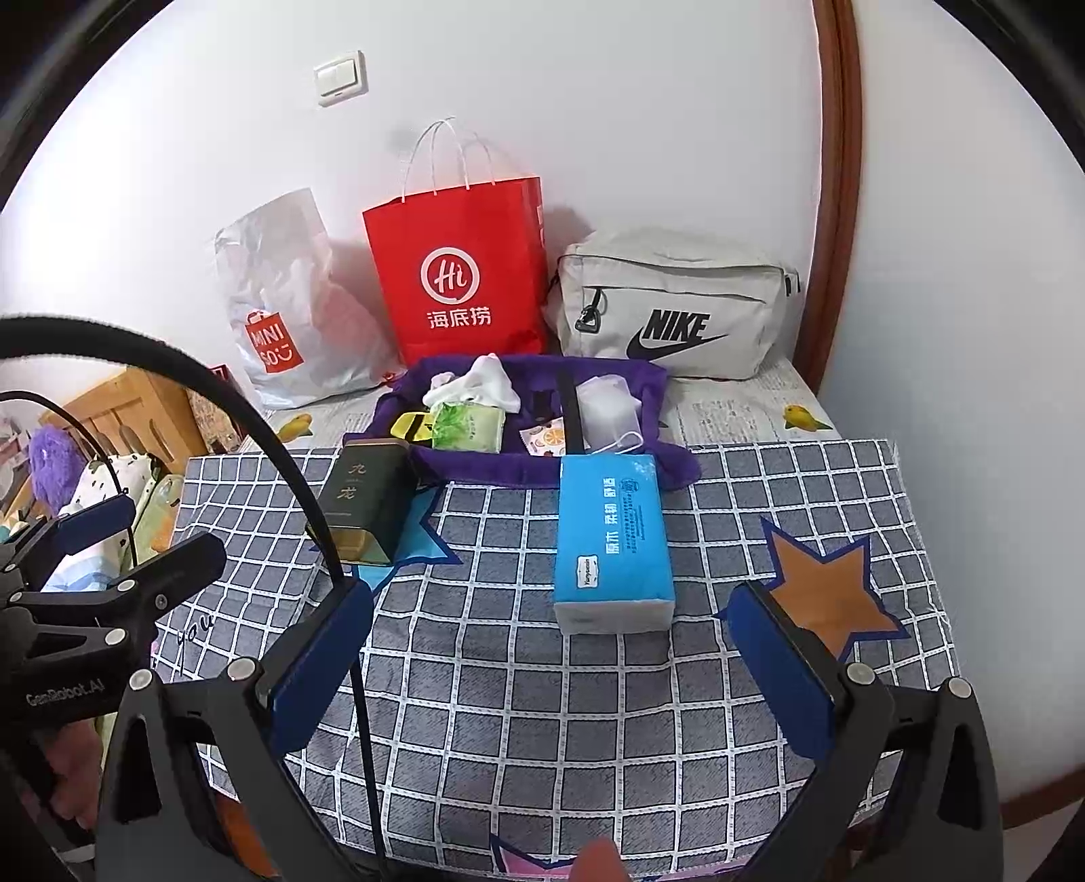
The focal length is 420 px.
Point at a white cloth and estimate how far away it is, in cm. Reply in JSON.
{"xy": [483, 384], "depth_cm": 50.7}
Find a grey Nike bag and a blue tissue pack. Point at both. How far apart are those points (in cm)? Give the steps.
Grey Nike bag: pixel (695, 304), depth ≈ 51.6 cm
Blue tissue pack: pixel (612, 568), depth ≈ 29.5 cm
Difference in the image plane ≈ 32.7 cm
Depth difference = 51.6 - 29.5 = 22.1 cm
Total distance = √(difference in the image plane² + depth difference²) = √(32.7² + 22.1²) = 39.5 cm
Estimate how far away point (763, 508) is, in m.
0.391
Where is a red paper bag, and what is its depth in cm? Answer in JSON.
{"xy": [458, 255], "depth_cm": 49.8}
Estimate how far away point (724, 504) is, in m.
0.400
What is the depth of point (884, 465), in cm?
38.8
